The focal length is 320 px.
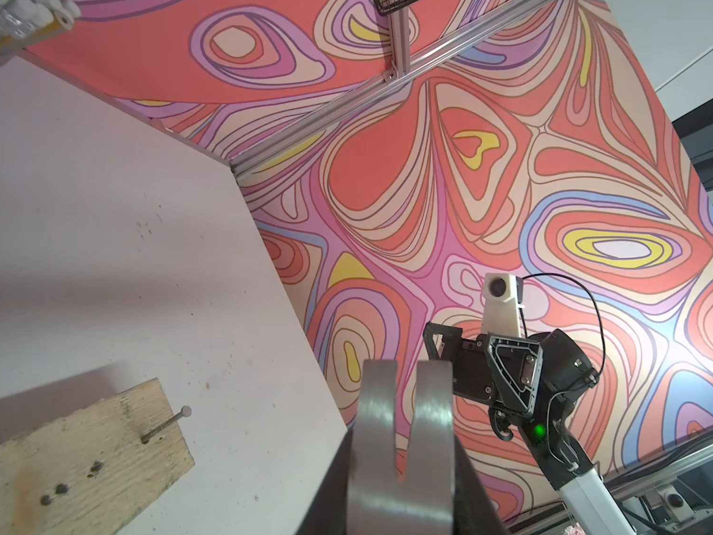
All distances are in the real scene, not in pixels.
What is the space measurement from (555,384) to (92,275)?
0.518 metres

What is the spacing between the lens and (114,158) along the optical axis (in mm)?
444

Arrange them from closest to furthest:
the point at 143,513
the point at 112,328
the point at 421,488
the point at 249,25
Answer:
the point at 421,488 → the point at 143,513 → the point at 112,328 → the point at 249,25

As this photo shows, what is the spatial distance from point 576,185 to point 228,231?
750 millimetres

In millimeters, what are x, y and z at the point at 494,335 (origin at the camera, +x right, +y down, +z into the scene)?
(139, 64, 301)

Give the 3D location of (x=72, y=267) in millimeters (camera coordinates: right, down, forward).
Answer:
(-257, 1, 327)

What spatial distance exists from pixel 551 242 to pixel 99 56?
83.9 cm

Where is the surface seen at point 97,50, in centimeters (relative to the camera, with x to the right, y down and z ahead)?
(-32.9, -26.2, 45.7)

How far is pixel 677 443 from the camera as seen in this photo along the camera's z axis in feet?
2.043

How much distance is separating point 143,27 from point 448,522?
1.957 ft

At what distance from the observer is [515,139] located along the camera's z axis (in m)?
0.702

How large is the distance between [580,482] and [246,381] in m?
0.465

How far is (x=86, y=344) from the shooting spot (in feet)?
1.000

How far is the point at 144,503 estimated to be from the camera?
9.67 inches

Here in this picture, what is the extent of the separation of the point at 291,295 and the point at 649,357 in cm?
84.6

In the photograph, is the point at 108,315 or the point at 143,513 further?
the point at 108,315

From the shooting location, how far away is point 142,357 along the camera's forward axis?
0.346 m

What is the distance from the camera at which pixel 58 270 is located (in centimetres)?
31.5

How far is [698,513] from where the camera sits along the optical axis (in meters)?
0.546

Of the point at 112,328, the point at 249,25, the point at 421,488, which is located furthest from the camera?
the point at 249,25

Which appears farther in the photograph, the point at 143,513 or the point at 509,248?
the point at 509,248

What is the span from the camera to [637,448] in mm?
640

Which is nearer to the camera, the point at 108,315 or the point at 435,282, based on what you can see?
the point at 108,315
